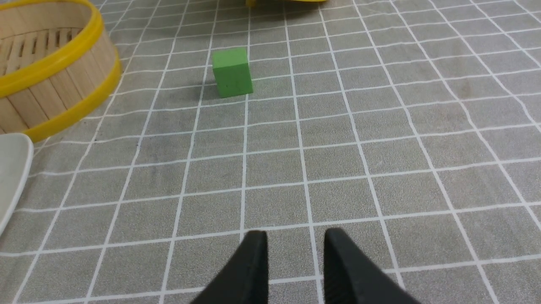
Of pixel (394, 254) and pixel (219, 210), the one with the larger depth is pixel (219, 210).
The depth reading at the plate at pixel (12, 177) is 32.2 cm.
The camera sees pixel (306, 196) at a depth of 28.9 cm.
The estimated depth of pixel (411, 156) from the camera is 30.9 cm.
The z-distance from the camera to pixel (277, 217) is 27.8 cm.
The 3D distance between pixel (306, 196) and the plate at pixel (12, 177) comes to 24.6 cm.
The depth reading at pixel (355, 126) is 34.5 cm.
